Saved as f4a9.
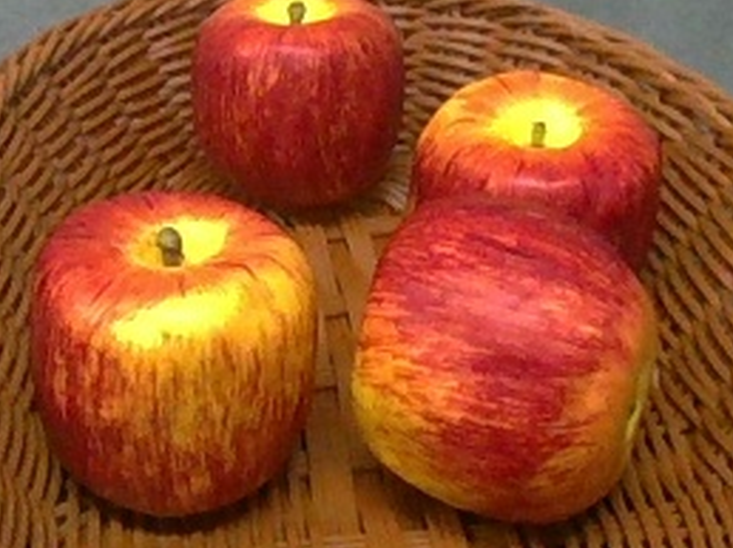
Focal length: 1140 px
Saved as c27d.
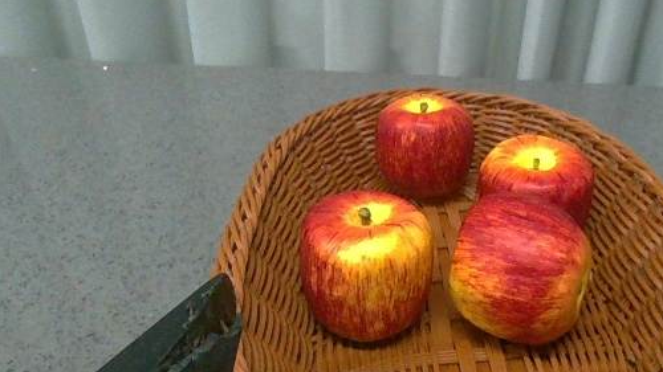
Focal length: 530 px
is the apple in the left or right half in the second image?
right
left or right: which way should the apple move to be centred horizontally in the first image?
right
